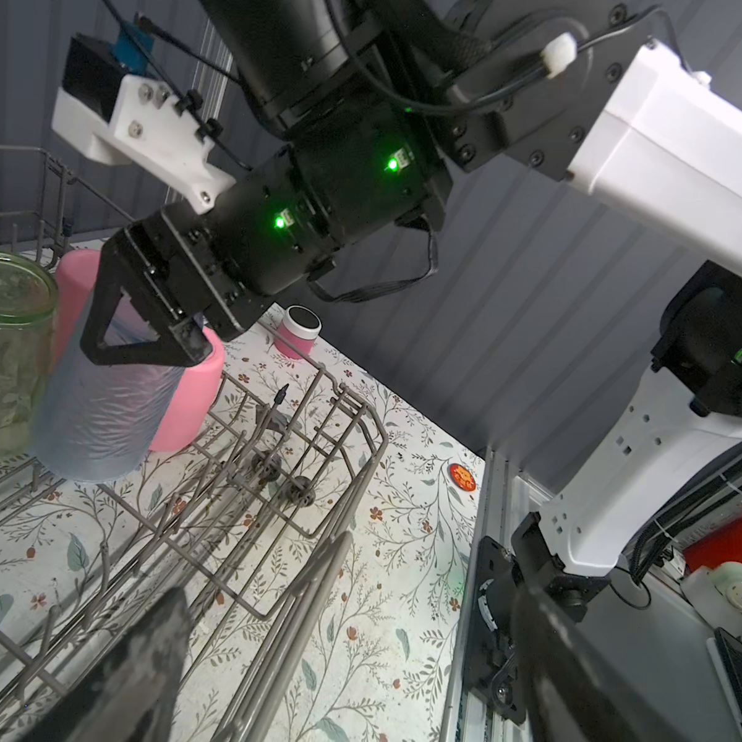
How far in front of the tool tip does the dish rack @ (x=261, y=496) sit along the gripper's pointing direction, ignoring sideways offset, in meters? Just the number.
0.289

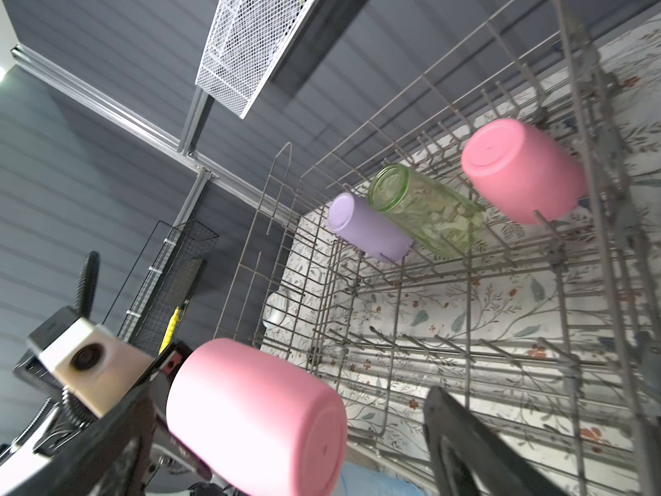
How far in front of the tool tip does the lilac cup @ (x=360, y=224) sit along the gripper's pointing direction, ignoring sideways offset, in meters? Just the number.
0.319

